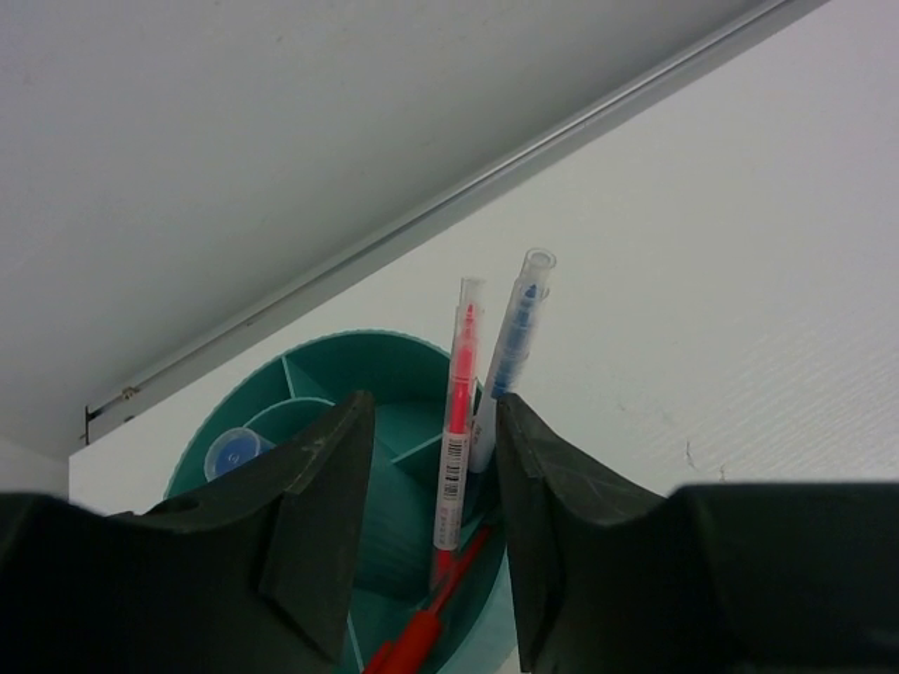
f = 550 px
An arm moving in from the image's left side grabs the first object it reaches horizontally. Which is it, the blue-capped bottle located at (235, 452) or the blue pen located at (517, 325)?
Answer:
The blue-capped bottle
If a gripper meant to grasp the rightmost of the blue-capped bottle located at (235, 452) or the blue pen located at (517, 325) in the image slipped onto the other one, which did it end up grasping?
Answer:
The blue-capped bottle
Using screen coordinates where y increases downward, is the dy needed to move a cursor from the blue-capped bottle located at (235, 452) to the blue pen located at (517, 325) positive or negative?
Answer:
Negative
